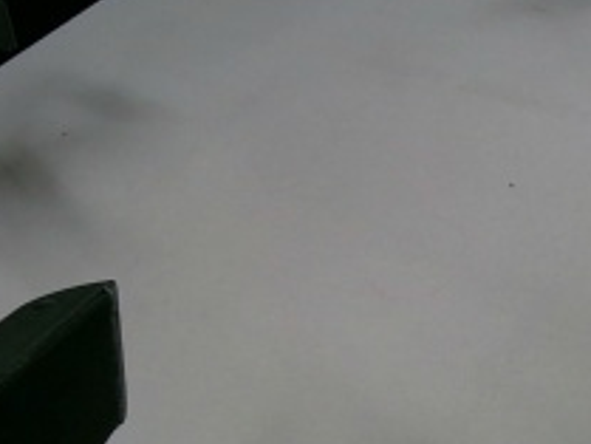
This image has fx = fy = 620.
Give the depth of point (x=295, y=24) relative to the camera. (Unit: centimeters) 39.1 cm
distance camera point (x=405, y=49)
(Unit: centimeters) 32.1 cm
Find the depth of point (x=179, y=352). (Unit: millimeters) 241 mm
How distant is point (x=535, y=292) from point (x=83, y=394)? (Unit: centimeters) 15.4 cm
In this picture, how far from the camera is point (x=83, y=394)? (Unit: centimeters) 8.0 cm
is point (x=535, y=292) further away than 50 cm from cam No
